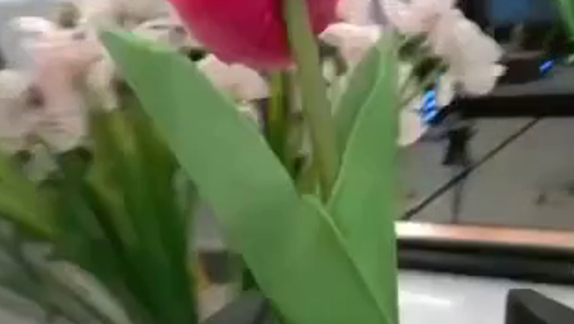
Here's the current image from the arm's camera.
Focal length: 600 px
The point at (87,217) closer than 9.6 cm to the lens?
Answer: No
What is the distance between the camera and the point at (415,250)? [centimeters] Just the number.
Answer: 73
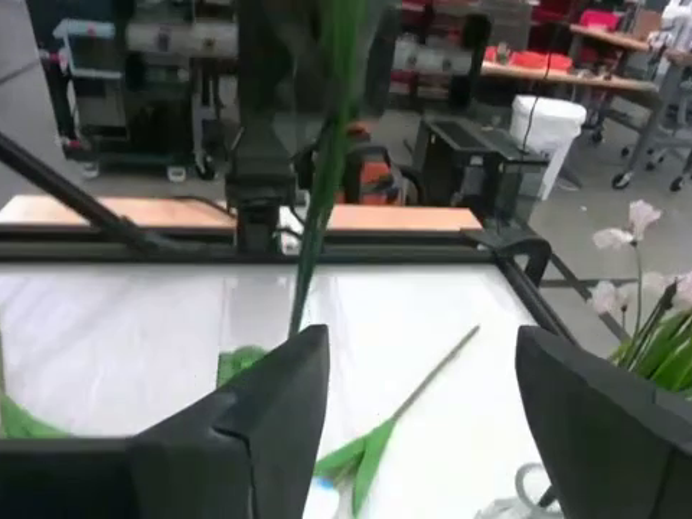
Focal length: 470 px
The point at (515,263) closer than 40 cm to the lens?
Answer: No
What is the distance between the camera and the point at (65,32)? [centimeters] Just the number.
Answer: 214
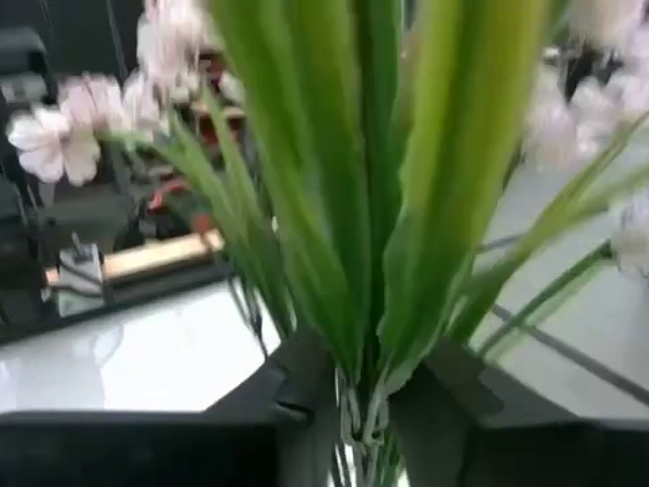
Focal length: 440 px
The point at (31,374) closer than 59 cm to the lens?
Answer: Yes
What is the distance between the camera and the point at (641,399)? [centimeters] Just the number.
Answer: 145
